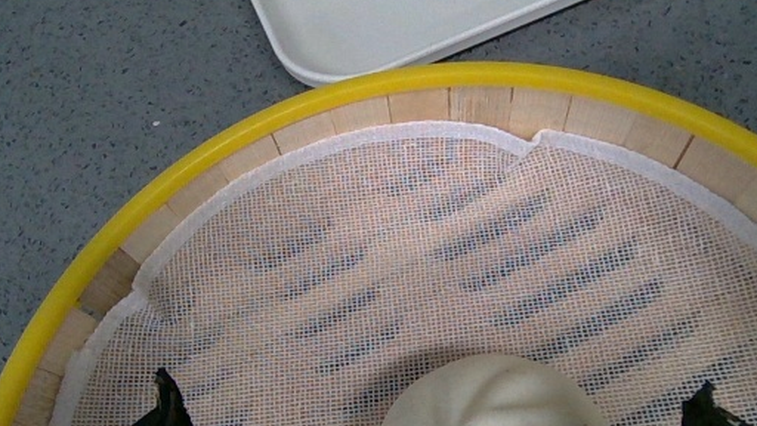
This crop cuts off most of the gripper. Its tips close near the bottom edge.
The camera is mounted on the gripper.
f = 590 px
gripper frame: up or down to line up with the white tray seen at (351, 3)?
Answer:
up
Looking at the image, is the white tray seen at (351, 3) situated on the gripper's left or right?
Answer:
left
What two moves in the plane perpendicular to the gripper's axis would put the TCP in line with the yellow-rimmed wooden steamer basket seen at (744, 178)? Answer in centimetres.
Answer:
right 8.2 cm and up 2.2 cm
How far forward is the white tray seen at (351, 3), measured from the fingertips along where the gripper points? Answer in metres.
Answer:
roughly 0.207 m
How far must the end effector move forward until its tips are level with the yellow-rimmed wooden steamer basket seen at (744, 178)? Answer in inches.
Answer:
roughly 2.5 in
